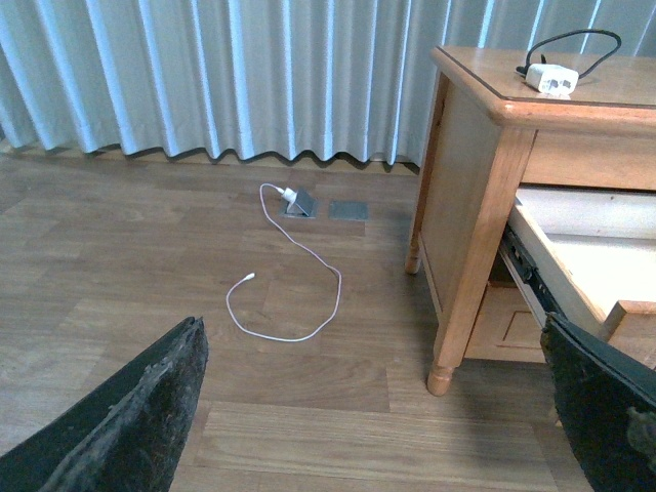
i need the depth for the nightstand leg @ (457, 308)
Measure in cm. 58.2
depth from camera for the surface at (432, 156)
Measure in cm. 81.1
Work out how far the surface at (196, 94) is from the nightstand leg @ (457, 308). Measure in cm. 124.8
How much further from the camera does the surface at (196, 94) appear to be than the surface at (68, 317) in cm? 57.5
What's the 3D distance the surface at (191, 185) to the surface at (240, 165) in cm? 23.2
